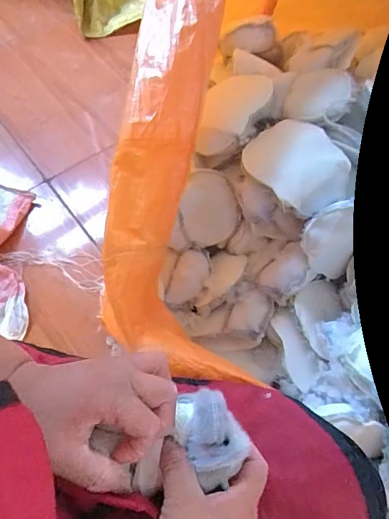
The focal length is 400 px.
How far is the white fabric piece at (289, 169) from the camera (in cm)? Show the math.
Edge pixels: (262, 131), (342, 200)
True size ≈ 17.9 cm
Apparent size = √((342 - 262)² + (200 - 131)²) = 106 px
Distance = focal length × true size / apparent size = 400 × 17.9 / 106 = 67.5 cm
